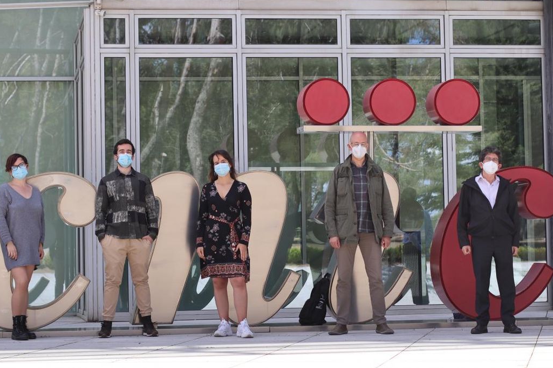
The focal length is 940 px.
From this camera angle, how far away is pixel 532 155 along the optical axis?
11.1 meters

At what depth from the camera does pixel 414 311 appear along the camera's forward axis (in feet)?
35.3

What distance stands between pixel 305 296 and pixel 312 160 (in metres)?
1.53

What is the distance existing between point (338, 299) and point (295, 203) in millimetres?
2114

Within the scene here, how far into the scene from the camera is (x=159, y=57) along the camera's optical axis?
10467mm

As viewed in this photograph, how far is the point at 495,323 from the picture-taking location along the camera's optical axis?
29.9 feet

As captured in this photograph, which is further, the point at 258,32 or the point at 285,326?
the point at 258,32

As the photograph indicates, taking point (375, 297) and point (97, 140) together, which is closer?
point (375, 297)

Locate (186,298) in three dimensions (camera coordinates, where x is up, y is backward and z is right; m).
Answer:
(-1.28, -10.56, -1.00)

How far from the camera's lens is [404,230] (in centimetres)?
1085

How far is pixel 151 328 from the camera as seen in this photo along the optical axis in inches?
340

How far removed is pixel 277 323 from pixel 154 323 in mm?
1294

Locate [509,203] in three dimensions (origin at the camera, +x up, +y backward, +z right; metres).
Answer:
(-0.18, -8.56, 2.10)

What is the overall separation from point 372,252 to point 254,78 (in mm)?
2916

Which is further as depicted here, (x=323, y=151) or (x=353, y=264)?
(x=323, y=151)

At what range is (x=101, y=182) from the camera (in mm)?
8661

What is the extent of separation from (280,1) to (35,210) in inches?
148

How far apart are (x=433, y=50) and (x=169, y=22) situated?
3.05 metres

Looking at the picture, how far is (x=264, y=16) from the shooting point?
35.0 feet

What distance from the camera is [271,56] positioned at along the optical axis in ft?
34.9

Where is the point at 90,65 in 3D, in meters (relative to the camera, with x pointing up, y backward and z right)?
(1.30, -10.27, -2.03)
